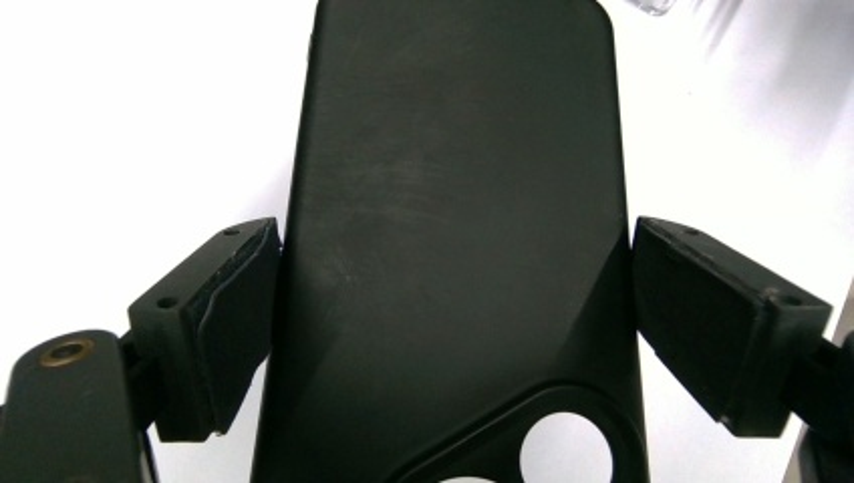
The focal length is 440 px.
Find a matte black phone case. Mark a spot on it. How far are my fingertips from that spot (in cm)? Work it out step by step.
Where the fingertips would meet: at (466, 266), depth ≈ 11.2 cm
Matte black phone case: at (454, 323), depth ≈ 8.3 cm
Forward = object depth − fingertip depth = 8.3 − 11.2 = -2.9 cm
Right of the fingertips ≈ -0.5 cm
Down from the fingertips ≈ 0.9 cm
Straight-line distance = √(forward² + right² + down²) = √((-2.9)² + (-0.5)² + 0.9²) = 3.1 cm
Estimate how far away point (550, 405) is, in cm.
8.2
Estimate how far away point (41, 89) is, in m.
0.227
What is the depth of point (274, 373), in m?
0.080
